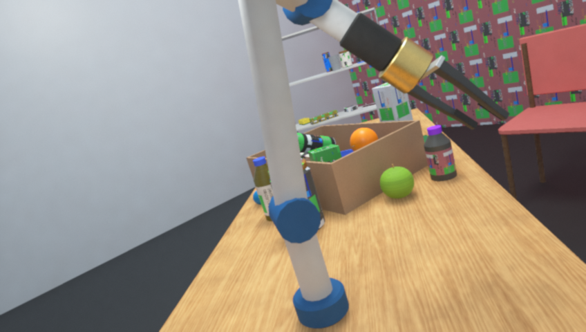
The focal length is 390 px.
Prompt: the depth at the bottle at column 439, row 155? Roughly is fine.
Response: 86 centimeters.

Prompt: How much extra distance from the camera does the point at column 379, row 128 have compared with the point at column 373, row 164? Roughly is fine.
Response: 20 centimeters.

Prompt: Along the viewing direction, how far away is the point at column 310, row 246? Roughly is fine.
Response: 51 centimeters.

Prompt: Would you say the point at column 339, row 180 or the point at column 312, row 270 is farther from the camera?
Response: The point at column 339, row 180.

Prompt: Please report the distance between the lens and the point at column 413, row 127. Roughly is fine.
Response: 96 centimeters.

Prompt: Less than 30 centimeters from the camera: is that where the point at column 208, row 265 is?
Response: No.

